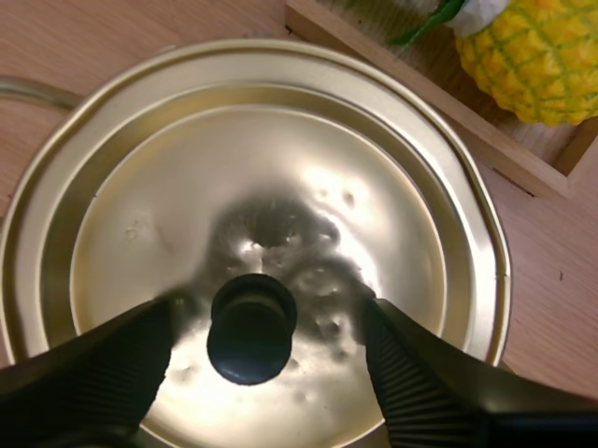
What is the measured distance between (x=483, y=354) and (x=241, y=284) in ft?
0.288

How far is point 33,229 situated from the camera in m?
0.113

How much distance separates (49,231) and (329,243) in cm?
9.0

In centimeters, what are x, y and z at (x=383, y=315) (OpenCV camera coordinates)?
(2.5, 3.0, 11.4)

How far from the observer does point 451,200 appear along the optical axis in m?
0.118

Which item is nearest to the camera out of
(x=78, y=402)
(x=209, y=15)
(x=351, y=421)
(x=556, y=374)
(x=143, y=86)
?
(x=78, y=402)

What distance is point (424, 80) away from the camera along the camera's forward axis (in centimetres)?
16.0

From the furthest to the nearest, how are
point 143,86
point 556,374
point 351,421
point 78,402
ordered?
point 556,374 → point 351,421 → point 143,86 → point 78,402

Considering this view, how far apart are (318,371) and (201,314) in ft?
0.165

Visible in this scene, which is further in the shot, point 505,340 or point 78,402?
point 505,340

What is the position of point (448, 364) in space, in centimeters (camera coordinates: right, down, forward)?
(3.2, 3.2, 7.9)

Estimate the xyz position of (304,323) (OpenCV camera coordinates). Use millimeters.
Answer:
(0, 39, 136)

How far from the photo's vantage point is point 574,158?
0.173 m

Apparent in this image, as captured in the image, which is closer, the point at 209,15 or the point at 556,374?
the point at 209,15

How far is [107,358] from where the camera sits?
9.6cm

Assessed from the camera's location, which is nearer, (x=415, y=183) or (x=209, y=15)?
(x=415, y=183)

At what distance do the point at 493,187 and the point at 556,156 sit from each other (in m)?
0.032

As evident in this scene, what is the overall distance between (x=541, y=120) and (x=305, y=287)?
12.0 centimetres

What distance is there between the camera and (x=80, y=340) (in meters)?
0.097

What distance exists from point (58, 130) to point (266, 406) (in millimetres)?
123

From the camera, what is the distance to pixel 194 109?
113 mm

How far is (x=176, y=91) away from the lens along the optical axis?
0.354 feet

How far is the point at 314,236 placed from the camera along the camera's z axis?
12.2cm
